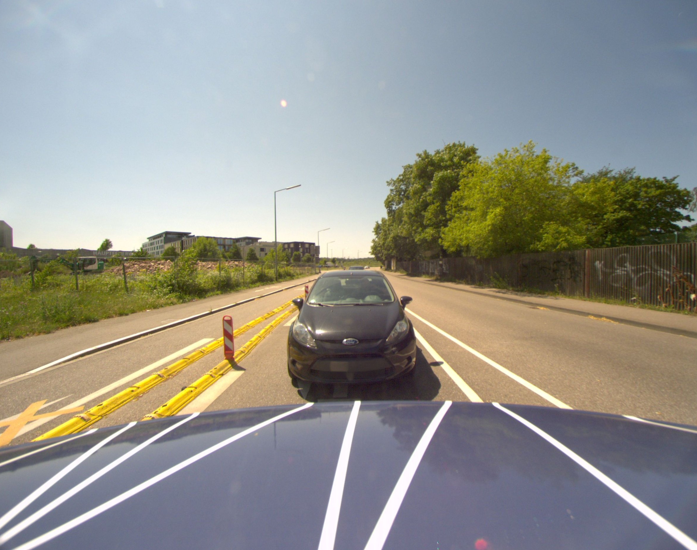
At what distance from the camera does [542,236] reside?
12.5 meters

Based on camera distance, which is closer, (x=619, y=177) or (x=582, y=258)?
(x=582, y=258)

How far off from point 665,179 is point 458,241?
53892mm

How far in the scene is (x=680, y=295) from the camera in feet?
24.7

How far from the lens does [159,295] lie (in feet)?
37.4

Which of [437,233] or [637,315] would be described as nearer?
[637,315]

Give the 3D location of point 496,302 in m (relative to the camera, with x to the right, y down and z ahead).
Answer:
(6.73, 1.25, 11.99)

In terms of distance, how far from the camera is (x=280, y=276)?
27634 millimetres

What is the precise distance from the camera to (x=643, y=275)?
858 centimetres

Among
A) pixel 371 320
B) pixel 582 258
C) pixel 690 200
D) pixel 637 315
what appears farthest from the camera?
pixel 690 200

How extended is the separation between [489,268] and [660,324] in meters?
10.9

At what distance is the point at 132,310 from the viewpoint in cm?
934

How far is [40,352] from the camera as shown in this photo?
570 cm

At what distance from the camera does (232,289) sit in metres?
17.2

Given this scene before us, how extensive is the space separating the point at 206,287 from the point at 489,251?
15.5m

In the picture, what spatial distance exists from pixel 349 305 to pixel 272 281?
1991 centimetres

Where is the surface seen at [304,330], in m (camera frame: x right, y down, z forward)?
(-0.54, 0.69, 3.41)

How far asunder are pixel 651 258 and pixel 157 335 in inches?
582

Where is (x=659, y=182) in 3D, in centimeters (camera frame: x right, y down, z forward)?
(4971, -1477, 4064)

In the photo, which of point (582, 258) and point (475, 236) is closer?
point (582, 258)

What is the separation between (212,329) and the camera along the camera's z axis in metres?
7.59

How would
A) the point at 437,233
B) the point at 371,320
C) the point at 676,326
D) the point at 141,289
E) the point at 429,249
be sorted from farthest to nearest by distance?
the point at 429,249 > the point at 437,233 > the point at 141,289 > the point at 676,326 > the point at 371,320

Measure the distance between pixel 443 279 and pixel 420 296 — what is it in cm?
1070
